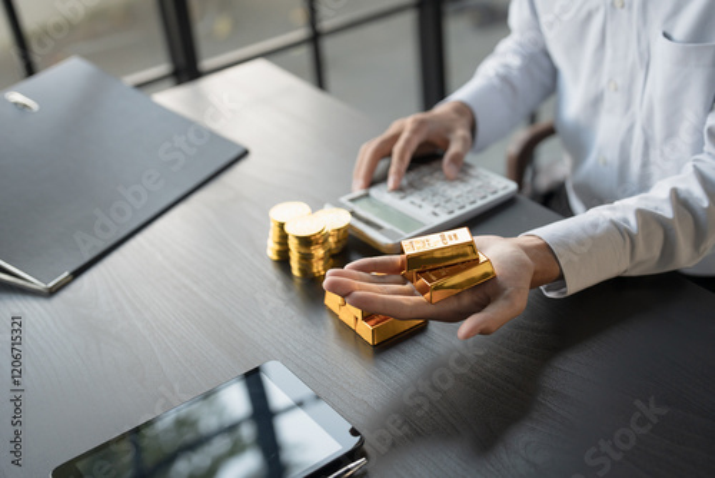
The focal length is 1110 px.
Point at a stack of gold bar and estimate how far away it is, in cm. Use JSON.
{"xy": [369, 321], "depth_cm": 88.4}
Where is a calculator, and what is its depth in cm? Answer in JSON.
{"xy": [423, 203], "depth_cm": 103.3}
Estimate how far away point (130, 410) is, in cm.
84.1
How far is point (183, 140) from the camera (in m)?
1.173
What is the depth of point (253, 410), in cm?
81.4
